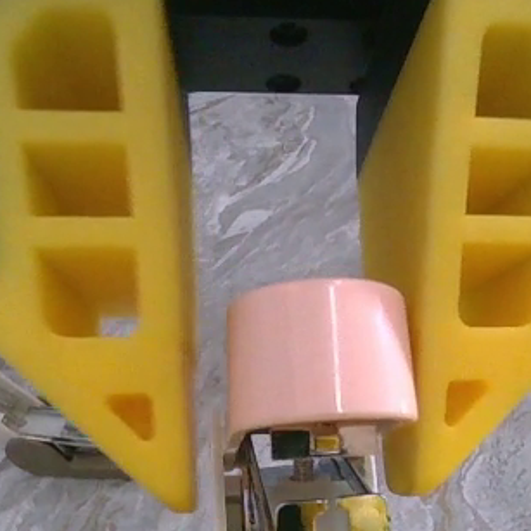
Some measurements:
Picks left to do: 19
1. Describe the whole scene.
Two yellow fingers with cut-out holes reach down from a dark mount at the top. Between them, near the bottom, is a shiny pink rounded piece with metal parts below it. The surface behind is grey with a marble pattern, and another metal object is partly visible at the lower left.
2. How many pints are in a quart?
There are 2 pints in a quart.
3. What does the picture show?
Two yellow gripper fingers are on either side of a glossy pink object with metal parts, above a grey marble-patterned surface.
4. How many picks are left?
There are 19 picks left.
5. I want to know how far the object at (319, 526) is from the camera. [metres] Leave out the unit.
0.075
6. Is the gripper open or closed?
The gripper is open, with a gap between its fingers.
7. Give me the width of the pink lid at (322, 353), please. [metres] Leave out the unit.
0.020
